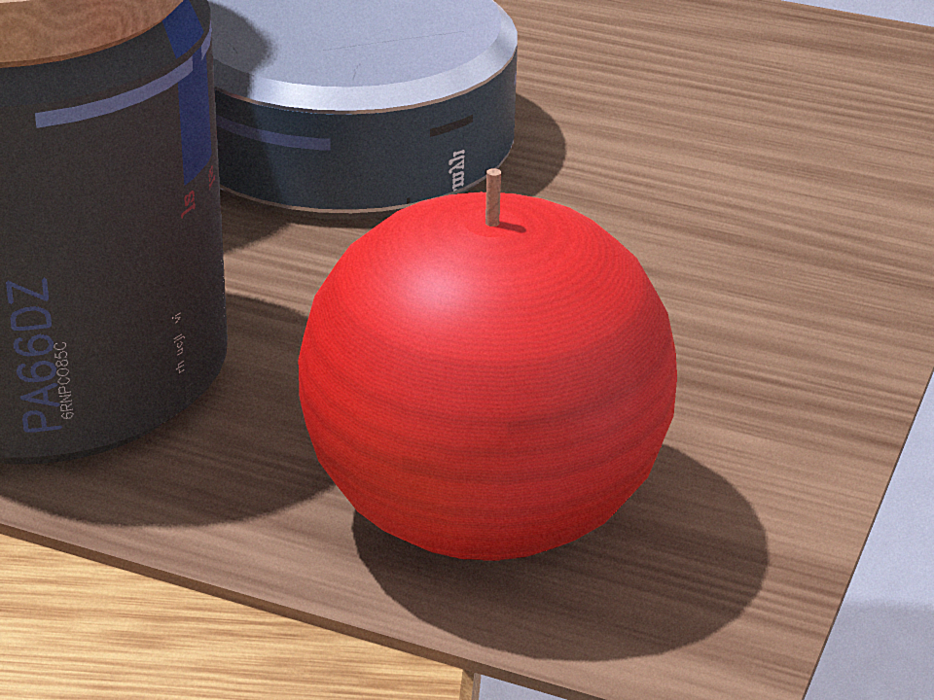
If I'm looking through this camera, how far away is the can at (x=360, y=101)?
46.9 centimeters
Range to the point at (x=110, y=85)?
36.2 centimeters
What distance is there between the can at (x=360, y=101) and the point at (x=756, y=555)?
15.0 centimeters
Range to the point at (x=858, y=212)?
49.6 centimeters
